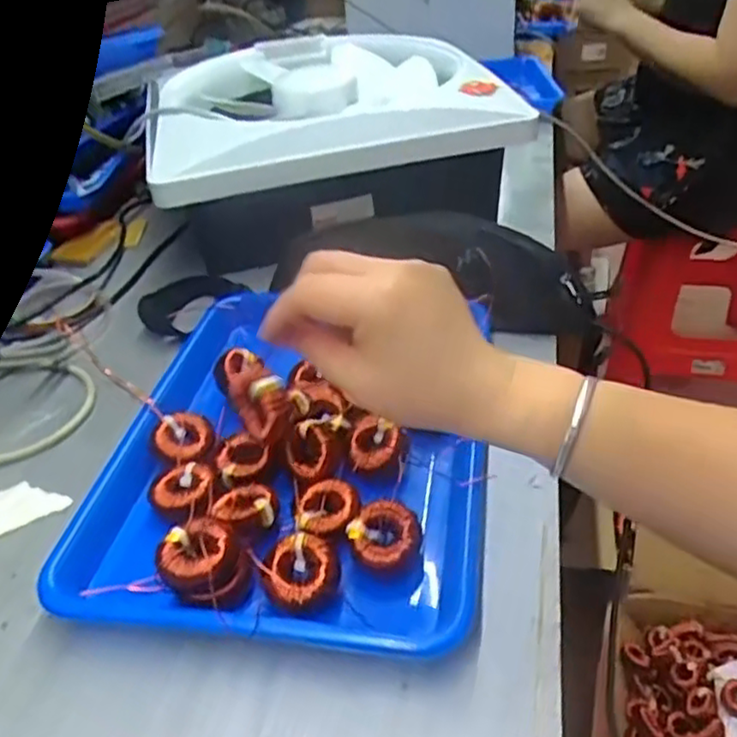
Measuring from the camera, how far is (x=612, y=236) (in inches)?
48.42

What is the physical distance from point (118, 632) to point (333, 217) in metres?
0.443

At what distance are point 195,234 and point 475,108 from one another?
0.315 meters

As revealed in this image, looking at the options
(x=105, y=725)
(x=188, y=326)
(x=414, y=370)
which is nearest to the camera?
(x=414, y=370)

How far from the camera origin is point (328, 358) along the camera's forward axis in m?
0.324

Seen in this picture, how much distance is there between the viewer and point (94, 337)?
0.649 metres

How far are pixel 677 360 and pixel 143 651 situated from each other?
1310 millimetres

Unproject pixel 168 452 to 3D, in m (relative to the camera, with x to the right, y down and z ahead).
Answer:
(-0.138, 0.058, 0.472)

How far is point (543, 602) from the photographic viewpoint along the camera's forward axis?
15.26 inches

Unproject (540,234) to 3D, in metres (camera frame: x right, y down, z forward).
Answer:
(0.182, -0.142, 0.726)

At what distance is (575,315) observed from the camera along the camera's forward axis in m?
0.573

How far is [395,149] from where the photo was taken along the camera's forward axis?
0.694 meters

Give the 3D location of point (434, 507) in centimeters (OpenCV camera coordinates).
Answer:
(4.1, 8.8, 43.1)

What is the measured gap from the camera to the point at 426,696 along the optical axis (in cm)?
34.8

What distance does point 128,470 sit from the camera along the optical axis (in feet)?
1.467

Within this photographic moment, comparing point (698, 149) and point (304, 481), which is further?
point (698, 149)

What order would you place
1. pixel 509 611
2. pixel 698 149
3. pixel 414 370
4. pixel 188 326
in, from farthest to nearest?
1. pixel 698 149
2. pixel 188 326
3. pixel 509 611
4. pixel 414 370

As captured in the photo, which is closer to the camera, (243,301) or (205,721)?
(205,721)

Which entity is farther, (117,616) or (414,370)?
(117,616)

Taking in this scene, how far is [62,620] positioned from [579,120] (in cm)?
137.6

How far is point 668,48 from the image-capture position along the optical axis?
1.095 m
